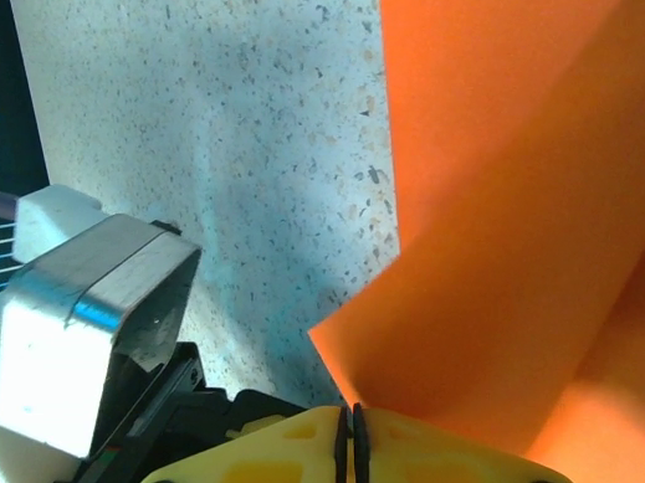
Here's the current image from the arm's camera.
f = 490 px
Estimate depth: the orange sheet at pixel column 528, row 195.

Depth: 8.5 cm.

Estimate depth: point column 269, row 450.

Depth: 7.1 cm.

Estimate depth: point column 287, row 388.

Depth: 19.9 cm.

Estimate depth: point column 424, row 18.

Depth: 10.2 cm.

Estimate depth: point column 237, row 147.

Depth: 18.6 cm.

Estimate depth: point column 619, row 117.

Depth: 7.2 cm.

